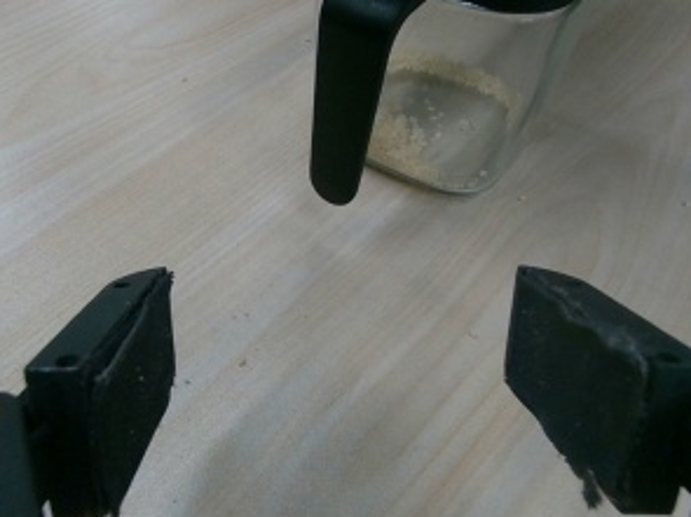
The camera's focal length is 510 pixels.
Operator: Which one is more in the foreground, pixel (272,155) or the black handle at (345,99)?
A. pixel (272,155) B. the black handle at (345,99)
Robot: B
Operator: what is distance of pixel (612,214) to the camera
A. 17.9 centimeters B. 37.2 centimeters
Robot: A
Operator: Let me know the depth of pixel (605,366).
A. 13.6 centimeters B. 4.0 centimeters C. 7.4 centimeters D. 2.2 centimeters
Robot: C
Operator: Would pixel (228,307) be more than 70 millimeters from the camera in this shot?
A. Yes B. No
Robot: A
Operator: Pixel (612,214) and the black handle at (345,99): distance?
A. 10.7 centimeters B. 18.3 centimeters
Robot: A
